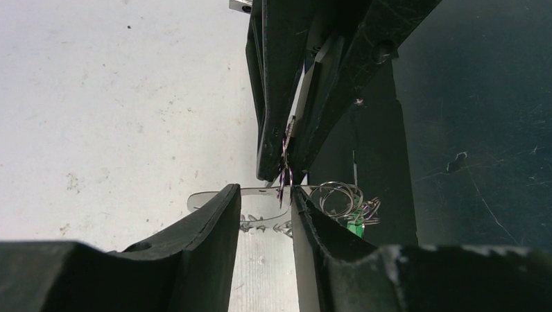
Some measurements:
What's the depth to the surface at 335,39? Tell me briefly.
=> Looks like 12 centimetres.
Compared with the surface at 389,161, is the surface at 111,82 closer to the camera? (yes/no)
=> no
Determine whether the surface at 84,202 is positioned at a distance of less than 93 centimetres from the camera. (yes/no)
=> yes
Please determine how far apart the surface at 389,161 and the surface at 168,143 are. Answer in a sentence.
=> It comes to 32 centimetres.
The surface at 532,21 is how far from the camera? Answer in a sentence.
=> I'd estimate 43 centimetres.
How far is the surface at 188,148 from me, looking through this camera? Tell me briefly.
=> Around 44 centimetres.
Quick one: depth of the surface at 168,143? Answer in a sentence.
=> The surface at 168,143 sits about 45 centimetres away.
